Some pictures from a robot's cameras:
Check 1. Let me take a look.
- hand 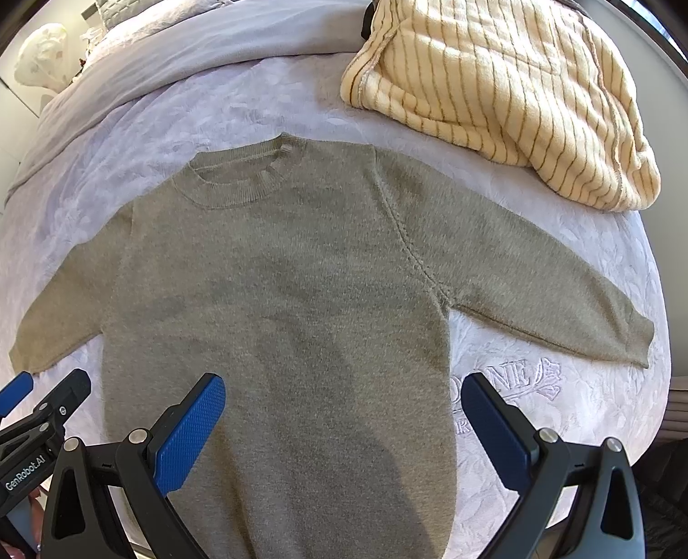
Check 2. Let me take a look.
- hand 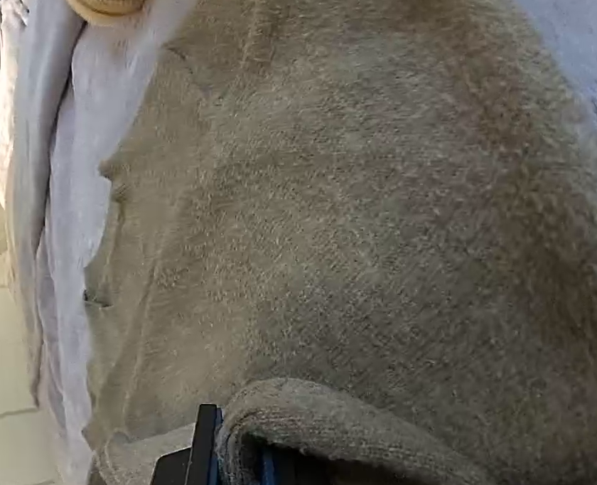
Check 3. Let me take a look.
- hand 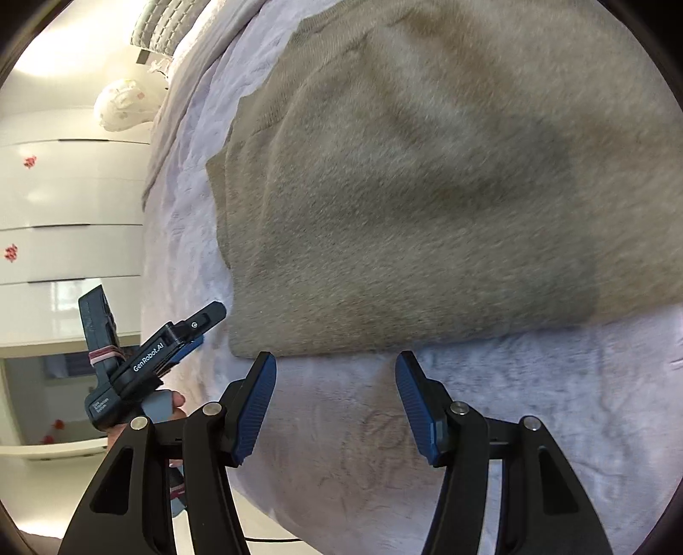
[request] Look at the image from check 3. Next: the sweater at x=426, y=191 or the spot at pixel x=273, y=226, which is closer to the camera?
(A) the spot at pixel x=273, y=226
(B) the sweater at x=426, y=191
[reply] B
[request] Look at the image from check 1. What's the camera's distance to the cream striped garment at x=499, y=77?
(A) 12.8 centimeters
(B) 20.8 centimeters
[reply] B
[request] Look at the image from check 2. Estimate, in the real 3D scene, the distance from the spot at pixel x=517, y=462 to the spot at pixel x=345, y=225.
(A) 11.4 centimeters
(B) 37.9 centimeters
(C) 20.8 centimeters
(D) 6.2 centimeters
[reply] D
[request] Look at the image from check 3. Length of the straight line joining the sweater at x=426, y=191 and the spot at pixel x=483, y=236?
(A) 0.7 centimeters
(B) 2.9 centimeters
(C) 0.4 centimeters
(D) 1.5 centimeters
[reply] B
